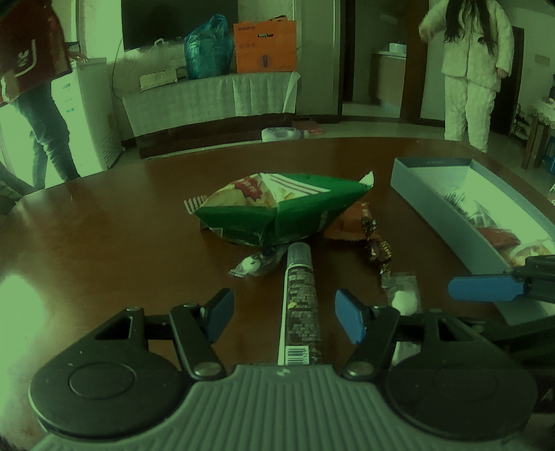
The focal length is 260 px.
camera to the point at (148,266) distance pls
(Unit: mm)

224

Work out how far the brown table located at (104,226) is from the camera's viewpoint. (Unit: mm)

279

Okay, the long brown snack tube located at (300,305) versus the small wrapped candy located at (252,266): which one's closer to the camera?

long brown snack tube

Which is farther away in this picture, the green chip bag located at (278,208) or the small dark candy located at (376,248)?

small dark candy

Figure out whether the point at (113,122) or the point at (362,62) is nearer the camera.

point at (113,122)

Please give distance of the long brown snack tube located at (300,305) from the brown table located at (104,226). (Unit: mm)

279

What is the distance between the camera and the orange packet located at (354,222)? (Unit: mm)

244

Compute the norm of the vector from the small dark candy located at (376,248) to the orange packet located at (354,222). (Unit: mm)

37

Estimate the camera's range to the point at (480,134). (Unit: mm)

1120

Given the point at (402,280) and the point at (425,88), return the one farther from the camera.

point at (425,88)

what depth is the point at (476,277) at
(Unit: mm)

132

